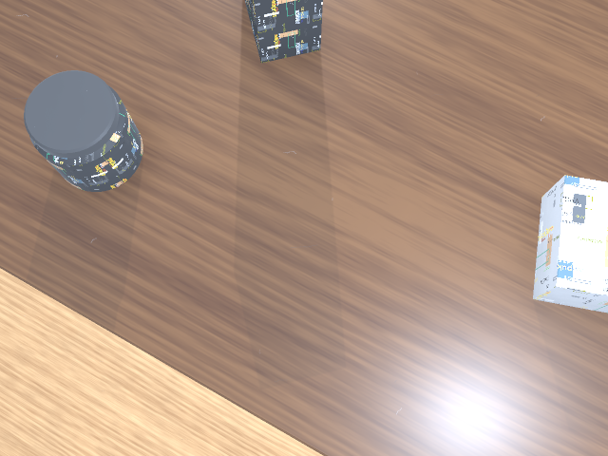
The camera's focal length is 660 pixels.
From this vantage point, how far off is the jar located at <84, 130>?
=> roughly 56.1 centimetres
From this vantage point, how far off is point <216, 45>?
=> roughly 69.4 centimetres
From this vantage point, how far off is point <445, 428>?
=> roughly 58.3 centimetres
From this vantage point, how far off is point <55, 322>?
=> roughly 149.3 centimetres
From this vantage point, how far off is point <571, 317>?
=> roughly 61.1 centimetres
